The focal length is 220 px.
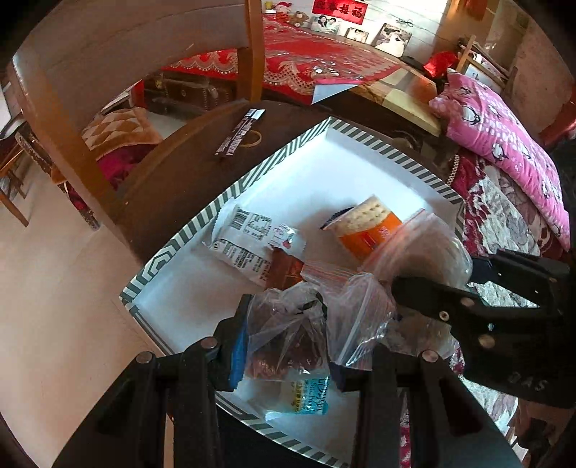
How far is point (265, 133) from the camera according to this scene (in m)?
0.293

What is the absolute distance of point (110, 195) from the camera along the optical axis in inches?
7.23

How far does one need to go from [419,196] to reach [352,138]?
124 millimetres

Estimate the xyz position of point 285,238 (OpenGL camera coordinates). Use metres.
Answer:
(-0.001, 0.004, -0.192)

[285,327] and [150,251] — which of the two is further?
[150,251]

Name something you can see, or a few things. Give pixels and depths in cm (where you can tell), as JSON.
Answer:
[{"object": "dark strip packet", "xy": [237, 136], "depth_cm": 26.7}, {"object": "red candy wrapper", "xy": [286, 268], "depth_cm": 16.2}, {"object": "white packet", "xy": [248, 241], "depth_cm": 18.1}, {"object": "dark round table", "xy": [179, 179], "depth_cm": 23.8}, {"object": "pink pillow", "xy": [504, 143]}, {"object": "blue packet", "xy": [309, 396], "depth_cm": 11.9}]

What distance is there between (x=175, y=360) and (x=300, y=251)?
14.4 centimetres

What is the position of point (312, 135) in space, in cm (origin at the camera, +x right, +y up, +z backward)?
(3.3, 13.8, -26.1)

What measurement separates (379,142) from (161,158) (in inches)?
11.77

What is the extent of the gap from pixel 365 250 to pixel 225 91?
31.80 inches

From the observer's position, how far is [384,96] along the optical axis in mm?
419

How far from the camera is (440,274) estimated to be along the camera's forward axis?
3.94 inches

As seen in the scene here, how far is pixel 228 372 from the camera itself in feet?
0.217

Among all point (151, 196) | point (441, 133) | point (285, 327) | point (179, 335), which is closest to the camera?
point (285, 327)

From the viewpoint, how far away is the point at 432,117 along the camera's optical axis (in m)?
0.417

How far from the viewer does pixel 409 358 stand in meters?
0.068

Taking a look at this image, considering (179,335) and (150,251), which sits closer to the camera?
(179,335)

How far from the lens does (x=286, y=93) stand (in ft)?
1.746
